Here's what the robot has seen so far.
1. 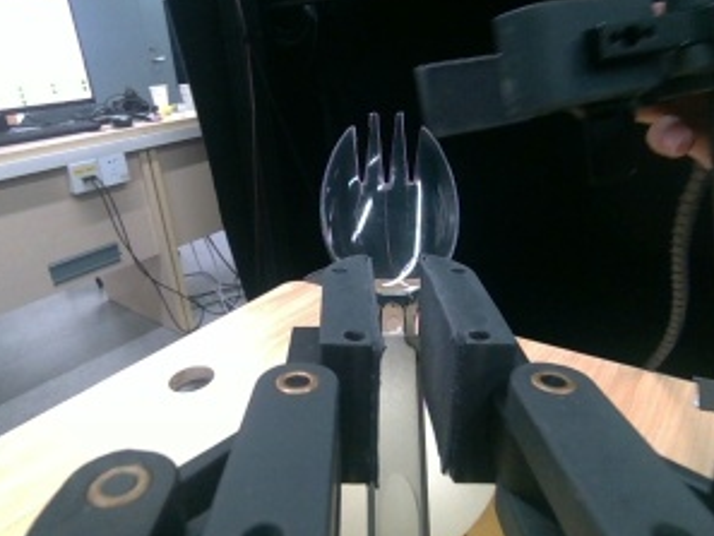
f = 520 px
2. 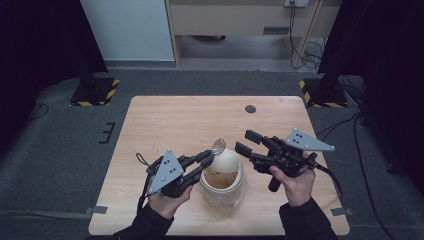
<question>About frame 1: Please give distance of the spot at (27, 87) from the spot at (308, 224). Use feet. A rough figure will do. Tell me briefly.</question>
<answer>Around 3 feet, point to point.</answer>
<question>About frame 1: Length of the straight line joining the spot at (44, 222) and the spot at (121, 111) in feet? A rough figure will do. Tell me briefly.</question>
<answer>The distance is about 2 feet.</answer>
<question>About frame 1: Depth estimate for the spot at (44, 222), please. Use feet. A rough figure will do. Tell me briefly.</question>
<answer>Around 5 feet.</answer>
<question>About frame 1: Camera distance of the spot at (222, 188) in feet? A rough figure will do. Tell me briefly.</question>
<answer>The depth is 5 feet.</answer>
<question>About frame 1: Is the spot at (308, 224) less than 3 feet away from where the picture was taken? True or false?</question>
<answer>False.</answer>
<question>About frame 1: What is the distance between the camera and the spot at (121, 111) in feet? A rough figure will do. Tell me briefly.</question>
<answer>6 feet.</answer>
